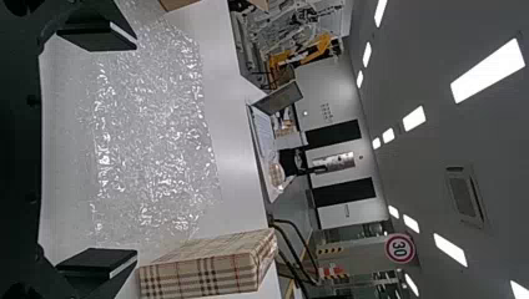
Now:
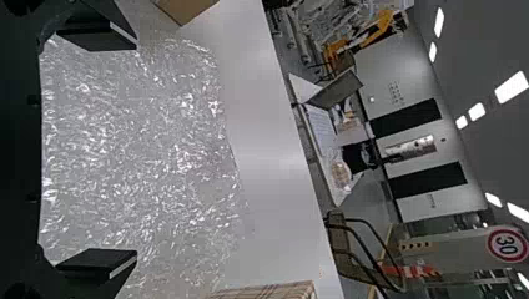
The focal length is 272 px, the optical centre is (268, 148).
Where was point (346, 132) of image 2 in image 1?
[283, 137]
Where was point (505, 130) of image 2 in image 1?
[407, 153]
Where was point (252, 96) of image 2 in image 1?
[218, 89]
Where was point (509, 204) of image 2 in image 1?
[405, 216]
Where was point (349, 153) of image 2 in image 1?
[285, 157]
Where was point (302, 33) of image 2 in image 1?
[249, 40]
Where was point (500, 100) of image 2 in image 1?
[406, 128]
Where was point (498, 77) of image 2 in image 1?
[406, 108]
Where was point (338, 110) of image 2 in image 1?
[278, 117]
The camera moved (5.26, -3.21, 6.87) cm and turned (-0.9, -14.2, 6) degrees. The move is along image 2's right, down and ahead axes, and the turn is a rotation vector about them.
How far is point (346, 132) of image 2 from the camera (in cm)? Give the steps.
Same point in image 1: (283, 137)
Lens distortion: small
Corrected for the turn = (283, 137) rotated by (0.9, 14.2, -6) degrees = (351, 127)
Disparity in x = 351 - 346 = 5 px, too small to triangulate
Depth ≈ 149.6 cm
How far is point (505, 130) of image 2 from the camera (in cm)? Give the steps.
Same point in image 1: (407, 153)
Lens distortion: small
Corrected for the turn = (407, 153) rotated by (0.9, 14.2, -6) degrees = (506, 128)
Disparity in y = 128 - 130 = -2 px, too small to triangulate
Depth ≈ 492.7 cm
